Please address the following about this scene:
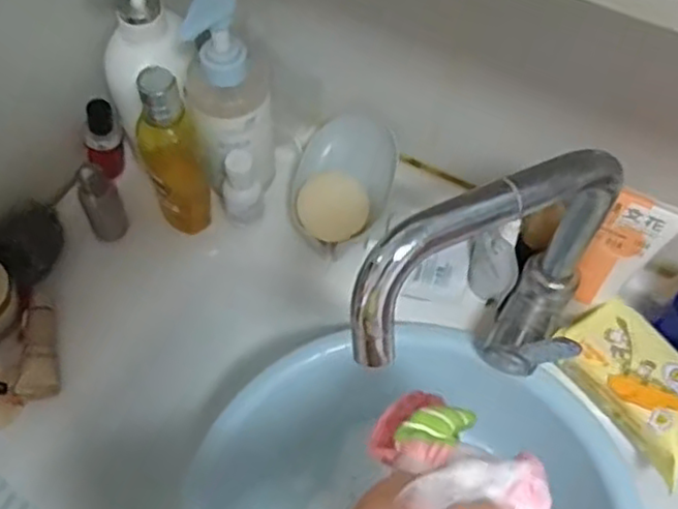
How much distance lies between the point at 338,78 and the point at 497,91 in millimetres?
130

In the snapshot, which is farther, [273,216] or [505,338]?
[273,216]

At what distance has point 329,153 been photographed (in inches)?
23.90

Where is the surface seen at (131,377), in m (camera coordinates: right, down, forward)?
(-0.171, 0.101, 0.569)

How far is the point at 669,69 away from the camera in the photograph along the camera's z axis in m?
0.563

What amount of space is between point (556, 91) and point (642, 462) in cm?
29.4

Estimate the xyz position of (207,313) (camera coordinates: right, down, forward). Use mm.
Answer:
(-115, 52, 606)

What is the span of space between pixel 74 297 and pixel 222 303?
12.4 cm

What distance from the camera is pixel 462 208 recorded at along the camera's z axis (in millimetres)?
366

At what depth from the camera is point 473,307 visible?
0.585 meters

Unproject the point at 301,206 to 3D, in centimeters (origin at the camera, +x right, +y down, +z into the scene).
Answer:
(-3.2, -4.0, 58.7)

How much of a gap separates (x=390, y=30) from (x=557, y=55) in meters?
0.132

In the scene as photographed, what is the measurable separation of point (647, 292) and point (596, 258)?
98 mm

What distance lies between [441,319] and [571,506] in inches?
6.71

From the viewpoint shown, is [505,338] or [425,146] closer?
[505,338]

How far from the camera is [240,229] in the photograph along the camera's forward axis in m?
0.608

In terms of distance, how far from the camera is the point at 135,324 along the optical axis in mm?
577

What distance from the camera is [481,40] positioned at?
1.900ft

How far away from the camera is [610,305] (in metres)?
0.542

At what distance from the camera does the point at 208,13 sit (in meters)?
0.492

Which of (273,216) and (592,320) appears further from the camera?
(273,216)
